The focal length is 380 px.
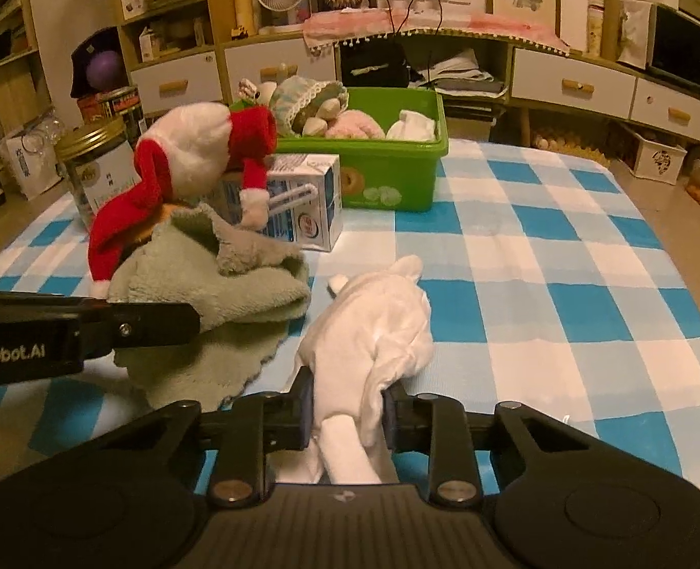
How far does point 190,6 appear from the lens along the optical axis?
102.0cm

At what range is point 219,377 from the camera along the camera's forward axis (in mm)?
183

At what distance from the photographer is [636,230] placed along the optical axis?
0.297m

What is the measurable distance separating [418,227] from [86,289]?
0.943 ft

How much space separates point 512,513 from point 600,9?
162.7cm

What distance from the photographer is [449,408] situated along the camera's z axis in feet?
0.295

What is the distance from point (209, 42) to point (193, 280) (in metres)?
1.338

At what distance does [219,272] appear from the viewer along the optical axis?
7.26 inches

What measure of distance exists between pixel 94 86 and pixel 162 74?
350 millimetres

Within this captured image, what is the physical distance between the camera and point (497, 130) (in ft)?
4.000

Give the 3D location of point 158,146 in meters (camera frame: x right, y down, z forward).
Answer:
(-0.112, -0.082, 0.195)

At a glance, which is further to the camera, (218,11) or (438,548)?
(218,11)

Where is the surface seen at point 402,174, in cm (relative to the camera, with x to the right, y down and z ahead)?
(4.3, -8.9, 30.0)

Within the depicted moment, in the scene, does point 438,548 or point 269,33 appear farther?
point 269,33

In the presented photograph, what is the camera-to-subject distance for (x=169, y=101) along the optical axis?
3.731 feet

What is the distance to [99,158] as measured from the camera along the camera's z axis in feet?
0.970

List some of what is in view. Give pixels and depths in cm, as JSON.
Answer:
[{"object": "green towel", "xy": [218, 285], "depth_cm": 17.9}, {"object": "green bin", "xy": [392, 172], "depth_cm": 30.0}, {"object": "carton", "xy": [309, 209], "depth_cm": 26.4}, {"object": "jar", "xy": [88, 172], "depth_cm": 29.5}, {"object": "checked tablecloth", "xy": [571, 266], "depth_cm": 26.0}, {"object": "white plush toy", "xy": [371, 327], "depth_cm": 14.5}]

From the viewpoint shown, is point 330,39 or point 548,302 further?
point 330,39
